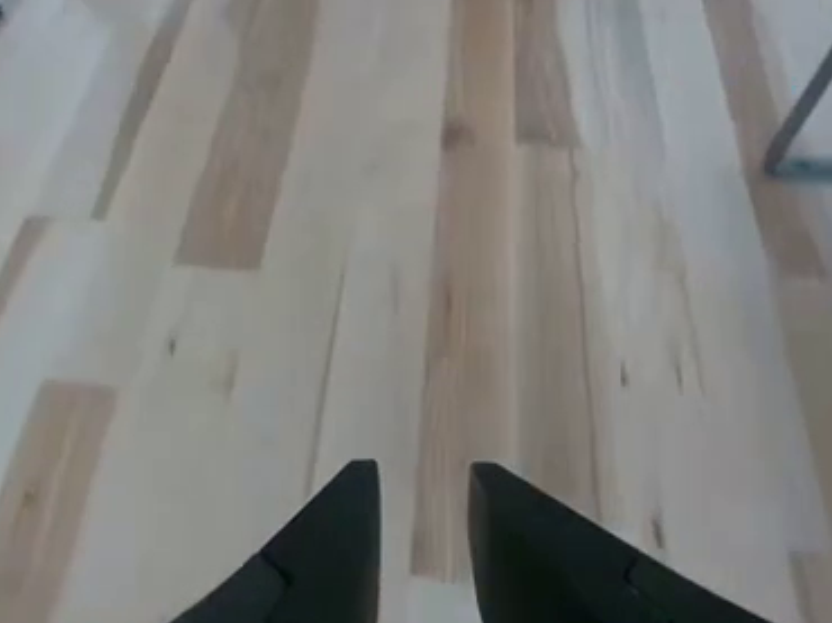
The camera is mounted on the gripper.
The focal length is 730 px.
| vertical TCP jog to the grey rack leg in wrist frame | 0.015 metres up. |
| forward distance from the gripper tips along the approach axis to the grey rack leg | 0.333 metres. |
| the grey rack leg offset from gripper (L/R) | 0.246 metres to the right. |
